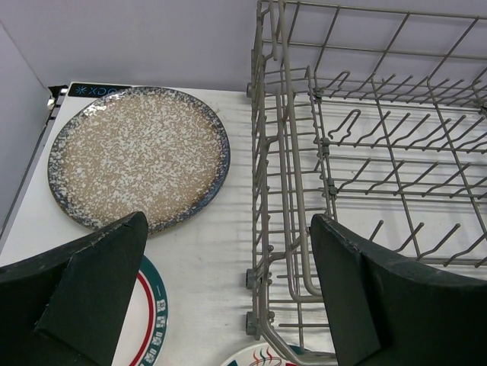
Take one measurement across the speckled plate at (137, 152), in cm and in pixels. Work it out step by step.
Real span ≈ 27.4 cm
Edge pixels: (50, 153), (229, 165)
Span in the image = √((229 - 50)² + (165 - 153)²) = 179 px
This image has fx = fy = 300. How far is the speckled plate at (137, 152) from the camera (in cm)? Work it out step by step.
Depth = focal length × real span / span in the image = 300 × 27.4 / 179 = 45.9 cm
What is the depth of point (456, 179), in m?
0.493
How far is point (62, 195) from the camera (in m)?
0.422
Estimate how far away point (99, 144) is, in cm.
47.6
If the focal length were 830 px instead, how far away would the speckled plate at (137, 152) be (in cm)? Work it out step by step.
Depth = focal length × real span / span in the image = 830 × 27.4 / 179 = 127.1 cm
